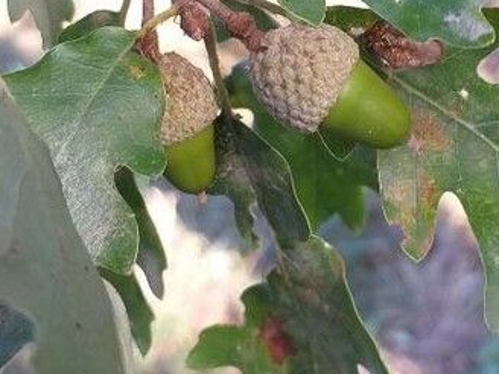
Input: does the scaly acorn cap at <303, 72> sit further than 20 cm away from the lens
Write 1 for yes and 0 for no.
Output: 1
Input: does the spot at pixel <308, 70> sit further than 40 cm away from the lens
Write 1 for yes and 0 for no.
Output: 0
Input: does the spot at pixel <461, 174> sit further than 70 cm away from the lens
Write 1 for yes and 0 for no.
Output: 0
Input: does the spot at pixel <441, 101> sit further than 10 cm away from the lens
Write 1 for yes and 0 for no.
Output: 1
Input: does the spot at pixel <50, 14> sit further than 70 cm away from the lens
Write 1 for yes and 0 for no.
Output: 0
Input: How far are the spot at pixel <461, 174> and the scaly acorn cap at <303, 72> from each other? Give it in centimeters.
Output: 3 cm.
